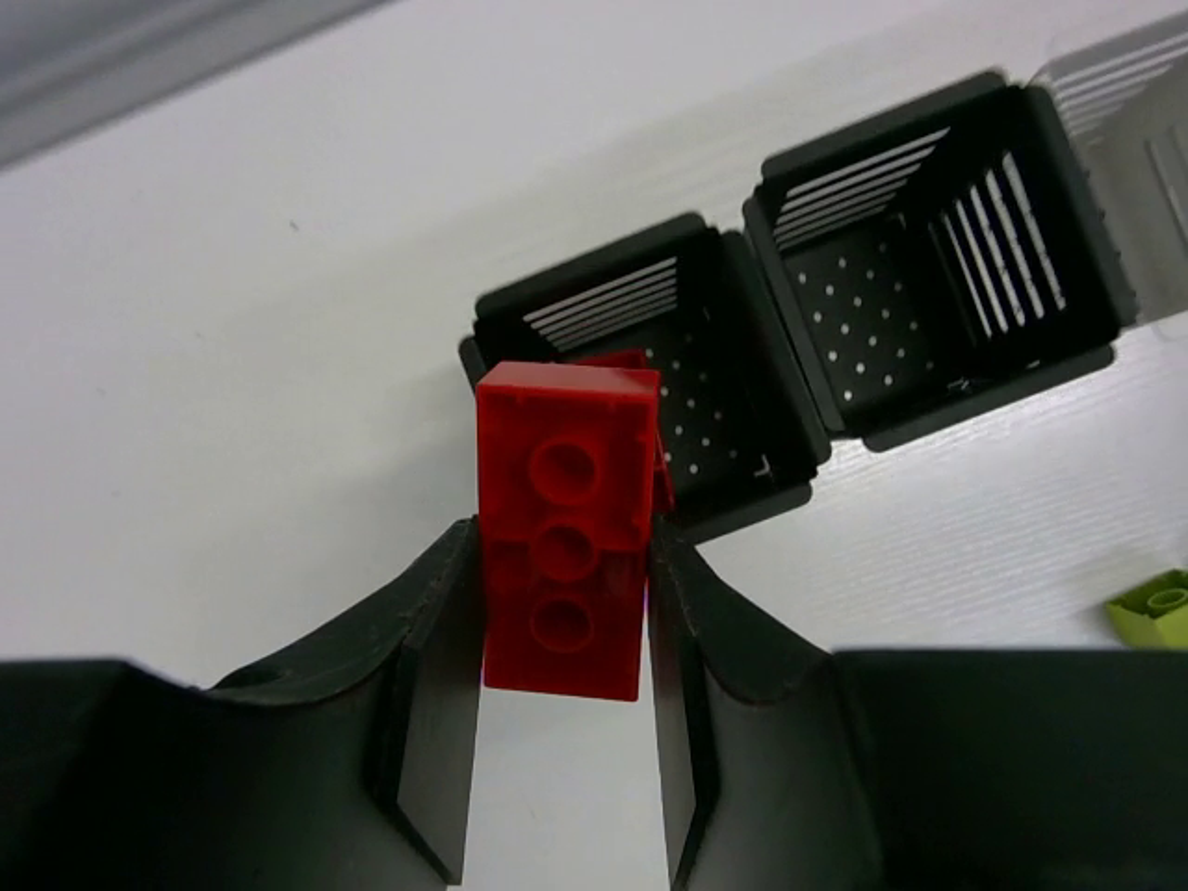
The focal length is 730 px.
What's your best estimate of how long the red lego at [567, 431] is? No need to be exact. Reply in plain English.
About 65 mm.
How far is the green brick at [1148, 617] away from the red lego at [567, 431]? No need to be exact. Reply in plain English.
About 253 mm.
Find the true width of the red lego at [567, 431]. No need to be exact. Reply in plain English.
My estimate is 32 mm.
